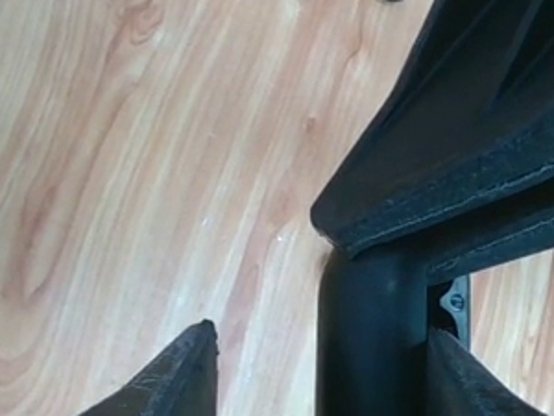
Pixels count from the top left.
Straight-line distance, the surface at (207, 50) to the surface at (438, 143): 27.4 cm.
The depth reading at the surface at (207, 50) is 39.1 cm.
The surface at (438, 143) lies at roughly 13.1 cm from the camera.
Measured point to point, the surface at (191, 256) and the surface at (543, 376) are 24.3 cm apart.
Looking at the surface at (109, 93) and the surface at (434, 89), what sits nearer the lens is the surface at (434, 89).
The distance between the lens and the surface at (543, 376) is 47.4 cm.
